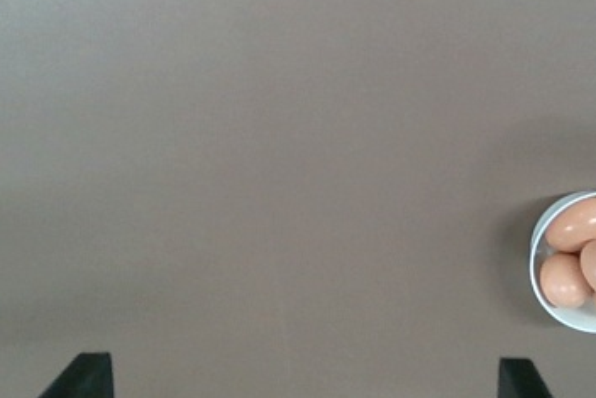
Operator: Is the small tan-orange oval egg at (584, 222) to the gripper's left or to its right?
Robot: Right.
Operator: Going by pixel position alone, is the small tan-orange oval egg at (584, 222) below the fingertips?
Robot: No.
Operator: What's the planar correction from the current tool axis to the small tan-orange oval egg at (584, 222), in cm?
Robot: Right: 19.6cm, down: 5.2cm.
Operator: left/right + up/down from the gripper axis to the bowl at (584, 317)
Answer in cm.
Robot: Right: 20.0cm, down: 13.1cm.
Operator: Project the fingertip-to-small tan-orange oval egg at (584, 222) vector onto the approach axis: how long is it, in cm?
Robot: 34.9cm.
